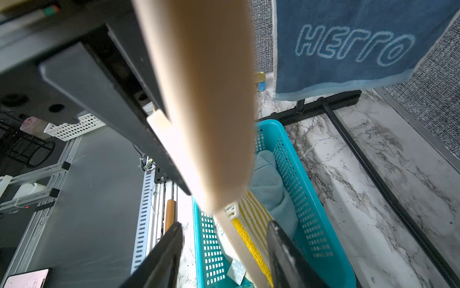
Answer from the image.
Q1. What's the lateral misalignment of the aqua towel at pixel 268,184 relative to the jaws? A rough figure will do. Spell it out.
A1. right eleven centimetres

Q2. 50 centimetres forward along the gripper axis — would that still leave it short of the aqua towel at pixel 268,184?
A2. no

